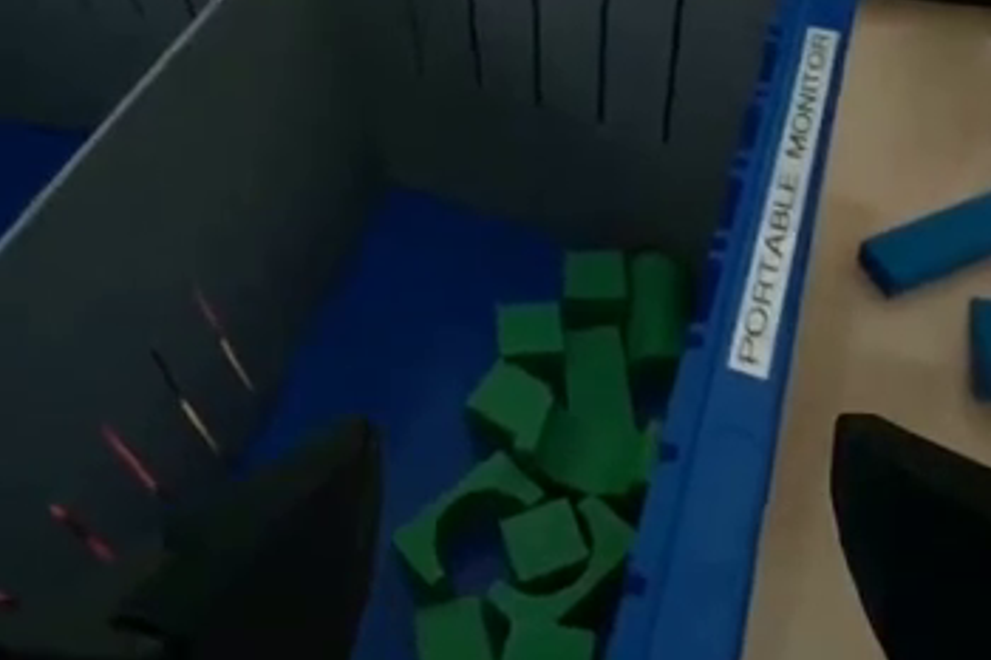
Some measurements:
**Question:** Which direction, right or left, in the image should the blue rectangular block located at (x=989, y=222) be carried to place it onto the narrow green block located at (x=499, y=488)?
**Answer:** left

**Question:** Which way would you flick the blue rectangular block located at (x=989, y=222), right or left from the camera's view, to widen its gap to the narrow green block located at (x=499, y=488)?
**Answer:** right

**Question:** If the camera focused exactly on the small green block located at (x=547, y=655), would the blue rectangular block located at (x=989, y=222) be blurred because it lies in front of the focus or behind the focus?
**Answer:** behind the focus

**Question:** Suppose scene points in front of the lens get negative z values. Which object's z is the minimum of the two, the small green block located at (x=547, y=655) or the blue rectangular block located at (x=989, y=222)?
**Answer:** the blue rectangular block

